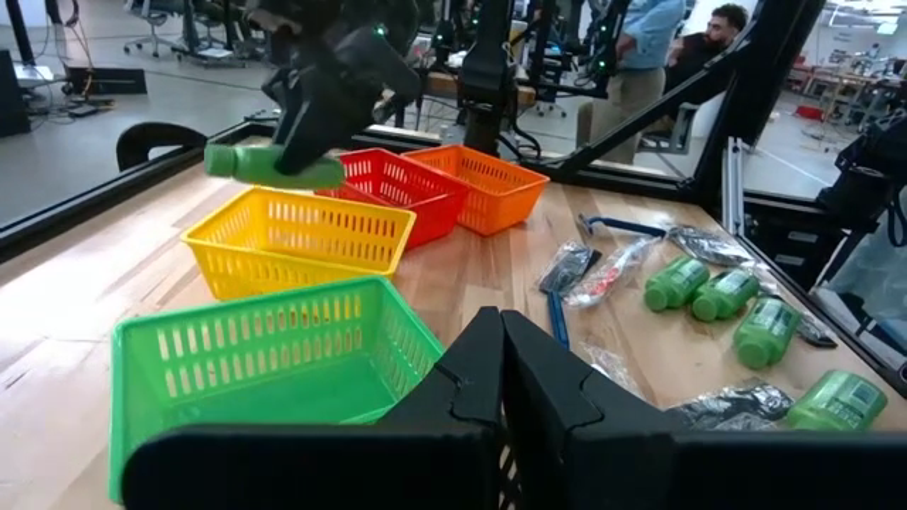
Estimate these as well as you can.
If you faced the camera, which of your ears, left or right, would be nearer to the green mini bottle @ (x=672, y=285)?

left

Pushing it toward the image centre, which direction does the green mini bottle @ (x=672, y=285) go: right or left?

left

